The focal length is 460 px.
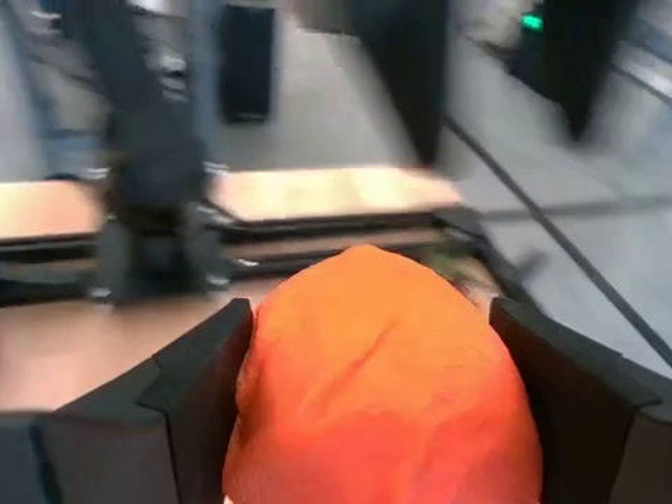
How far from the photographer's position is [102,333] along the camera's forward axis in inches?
15.66

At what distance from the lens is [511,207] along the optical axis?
2.12m

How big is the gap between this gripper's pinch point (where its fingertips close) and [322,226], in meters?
0.42

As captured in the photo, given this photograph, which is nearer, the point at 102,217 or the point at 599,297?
the point at 102,217

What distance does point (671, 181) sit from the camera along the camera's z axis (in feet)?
8.24

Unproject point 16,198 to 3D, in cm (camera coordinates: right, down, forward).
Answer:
(-35.9, -6.0, 48.9)

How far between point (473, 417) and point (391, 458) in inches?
0.62

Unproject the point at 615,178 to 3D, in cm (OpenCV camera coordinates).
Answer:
(147.5, -38.9, 244.1)

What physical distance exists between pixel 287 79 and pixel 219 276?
8.571 ft

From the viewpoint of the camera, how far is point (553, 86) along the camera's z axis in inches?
5.83

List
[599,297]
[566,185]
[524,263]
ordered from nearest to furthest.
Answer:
[524,263] < [599,297] < [566,185]

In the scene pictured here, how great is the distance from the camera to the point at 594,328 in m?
1.62

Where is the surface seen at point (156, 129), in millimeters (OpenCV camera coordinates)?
(-135, -92, 334)

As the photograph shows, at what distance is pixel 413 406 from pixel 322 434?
0.051 ft

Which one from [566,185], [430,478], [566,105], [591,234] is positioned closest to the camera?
[430,478]

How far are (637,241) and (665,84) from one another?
5.250 ft

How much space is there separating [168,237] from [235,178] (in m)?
0.21

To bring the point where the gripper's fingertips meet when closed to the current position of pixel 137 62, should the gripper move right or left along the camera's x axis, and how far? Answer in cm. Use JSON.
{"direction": "left", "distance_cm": 14.3}

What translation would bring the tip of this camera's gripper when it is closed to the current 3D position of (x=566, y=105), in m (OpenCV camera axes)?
(0.067, -0.065, 0.036)

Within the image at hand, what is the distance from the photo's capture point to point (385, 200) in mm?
608

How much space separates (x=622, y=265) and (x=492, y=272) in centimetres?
169.5

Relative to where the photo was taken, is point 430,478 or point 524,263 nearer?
point 430,478

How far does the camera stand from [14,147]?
1742mm

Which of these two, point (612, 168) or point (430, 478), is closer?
point (430, 478)

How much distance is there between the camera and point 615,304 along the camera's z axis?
1.73m

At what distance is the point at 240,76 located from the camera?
220.8 centimetres

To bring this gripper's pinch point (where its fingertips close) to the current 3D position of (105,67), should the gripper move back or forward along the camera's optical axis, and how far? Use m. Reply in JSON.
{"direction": "forward", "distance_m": 0.188}
